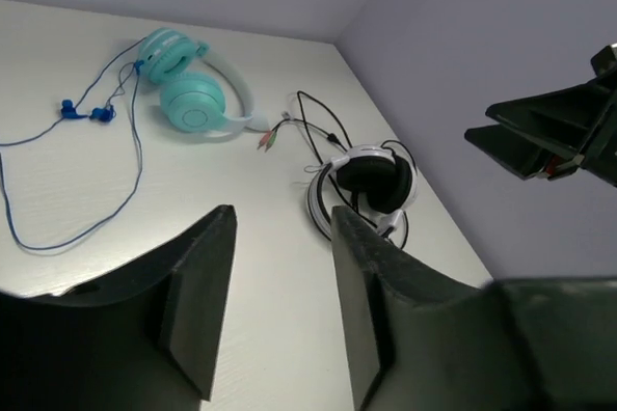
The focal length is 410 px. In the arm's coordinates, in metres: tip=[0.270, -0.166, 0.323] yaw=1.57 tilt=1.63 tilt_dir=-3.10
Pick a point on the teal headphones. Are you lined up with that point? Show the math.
Teal headphones: at (193, 105)
Going straight down, the gripper lands at: (97, 401)
Error right in the picture ≈ 0.000 m
Error up in the picture ≈ 0.334 m
Picture right, in the arm's axes = (cos(yaw), sin(yaw)) = (cos(1.57), sin(1.57)) = (0.001, 1.000)
Picture up, in the arm's axes = (-sin(yaw), cos(yaw)) = (-1.000, 0.001)
Move = error right × picture right + error up × picture up = 0.000 × (0.001, 1.000) + 0.334 × (-1.000, 0.001) = (-0.334, 0.000) m
Goal = tip + move = (0.270, -0.166) + (-0.334, 0.000) = (-0.064, -0.166) m
Distance to move = √((-0.334)² + 0.000²) = 0.334 m
Lined up (within 0.02 m)? 0.334 ≥ 0.02, so no
